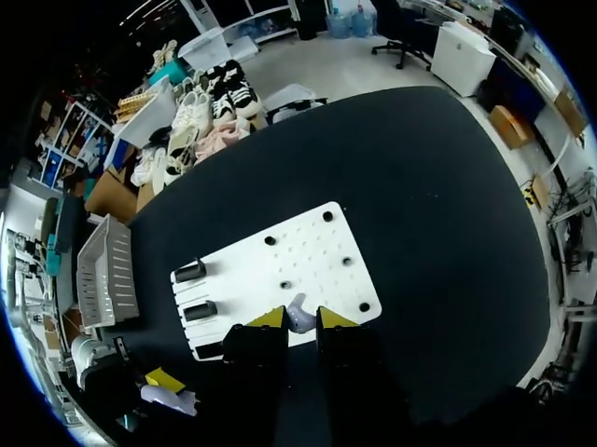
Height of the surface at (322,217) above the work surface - 0.02 meters.
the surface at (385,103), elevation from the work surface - 0.00 meters.
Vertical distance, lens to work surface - 0.25 meters.
